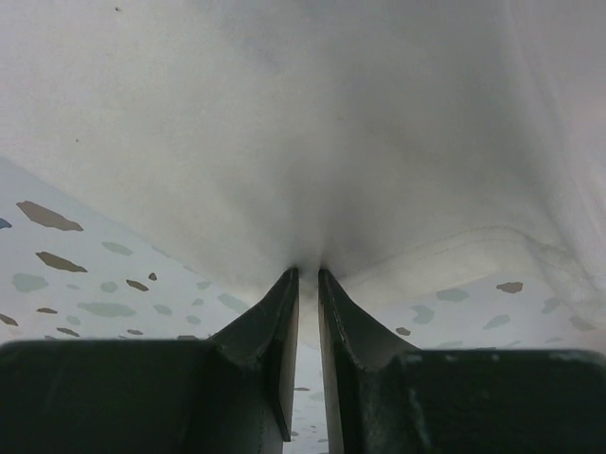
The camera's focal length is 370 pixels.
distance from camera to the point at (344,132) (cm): 10.2
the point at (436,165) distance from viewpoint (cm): 10.9
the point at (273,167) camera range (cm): 11.2
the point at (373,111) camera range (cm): 9.7
